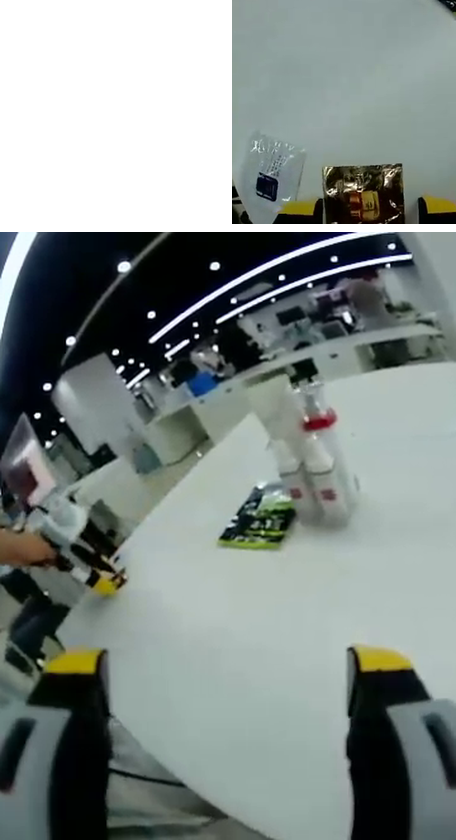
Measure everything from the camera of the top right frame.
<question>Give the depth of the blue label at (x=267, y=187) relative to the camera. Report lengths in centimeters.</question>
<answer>13.2 centimeters</answer>
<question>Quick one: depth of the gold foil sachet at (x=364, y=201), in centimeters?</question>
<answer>11.8 centimeters</answer>
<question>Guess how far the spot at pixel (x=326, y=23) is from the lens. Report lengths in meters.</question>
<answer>0.178 meters</answer>
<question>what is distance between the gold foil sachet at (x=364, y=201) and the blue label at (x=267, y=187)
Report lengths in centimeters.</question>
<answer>9.0 centimeters</answer>
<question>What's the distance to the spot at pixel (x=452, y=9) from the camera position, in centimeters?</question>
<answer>16.2 centimeters</answer>
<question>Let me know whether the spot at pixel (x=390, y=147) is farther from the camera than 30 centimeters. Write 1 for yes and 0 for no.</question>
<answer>0</answer>
